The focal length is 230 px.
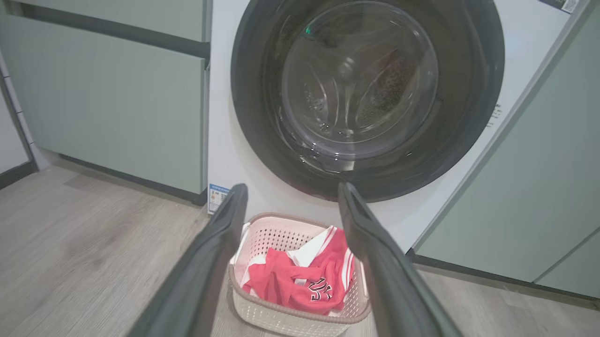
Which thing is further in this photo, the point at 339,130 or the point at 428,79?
the point at 339,130

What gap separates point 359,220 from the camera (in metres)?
0.083

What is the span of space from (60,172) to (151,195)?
0.348 meters

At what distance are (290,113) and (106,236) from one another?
0.614 m

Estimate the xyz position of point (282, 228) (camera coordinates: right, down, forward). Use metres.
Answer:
(-0.050, 0.139, 0.631)

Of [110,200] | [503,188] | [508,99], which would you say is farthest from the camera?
[110,200]

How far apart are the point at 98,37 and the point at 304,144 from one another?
20.99 inches

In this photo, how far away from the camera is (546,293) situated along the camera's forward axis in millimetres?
804

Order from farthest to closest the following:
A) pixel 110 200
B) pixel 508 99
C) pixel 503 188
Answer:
pixel 110 200 → pixel 503 188 → pixel 508 99

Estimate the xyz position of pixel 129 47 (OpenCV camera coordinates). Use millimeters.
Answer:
(-387, -297, 499)

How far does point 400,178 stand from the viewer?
20.06 inches

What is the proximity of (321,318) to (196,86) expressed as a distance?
1.839ft

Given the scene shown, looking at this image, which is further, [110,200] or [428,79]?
[110,200]

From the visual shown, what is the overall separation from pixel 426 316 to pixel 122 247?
76.9cm

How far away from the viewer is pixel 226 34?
445mm

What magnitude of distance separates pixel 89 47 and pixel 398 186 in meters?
0.788

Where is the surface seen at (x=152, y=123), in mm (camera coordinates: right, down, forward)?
(-389, -144, 594)

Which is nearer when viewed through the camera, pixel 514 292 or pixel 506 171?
pixel 506 171

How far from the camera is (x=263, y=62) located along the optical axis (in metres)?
0.440

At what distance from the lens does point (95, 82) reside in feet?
1.822

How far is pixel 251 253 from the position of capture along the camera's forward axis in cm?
63.6

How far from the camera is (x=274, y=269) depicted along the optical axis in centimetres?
47.3

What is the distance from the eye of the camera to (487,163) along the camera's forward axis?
20.39 inches
